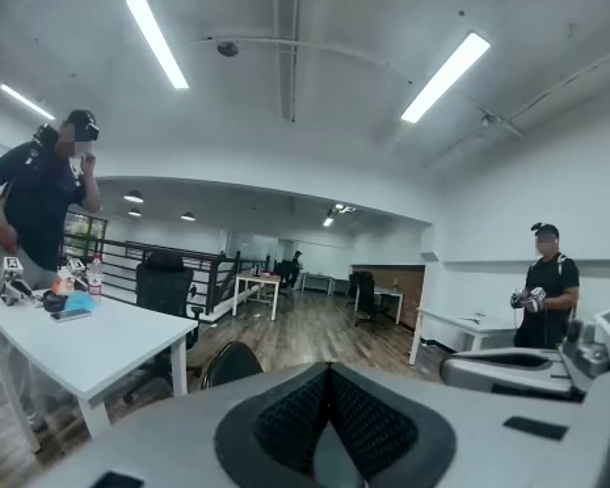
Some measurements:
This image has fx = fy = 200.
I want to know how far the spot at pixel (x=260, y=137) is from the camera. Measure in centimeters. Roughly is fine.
319 cm
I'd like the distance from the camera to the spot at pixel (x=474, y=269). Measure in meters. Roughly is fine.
2.35 m
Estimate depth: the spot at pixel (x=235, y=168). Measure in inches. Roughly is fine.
123 in
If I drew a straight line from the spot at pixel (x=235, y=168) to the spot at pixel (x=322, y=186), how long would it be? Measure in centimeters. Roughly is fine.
144 cm
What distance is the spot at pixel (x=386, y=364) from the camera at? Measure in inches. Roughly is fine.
81 in
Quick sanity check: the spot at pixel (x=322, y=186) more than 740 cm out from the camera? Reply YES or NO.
NO
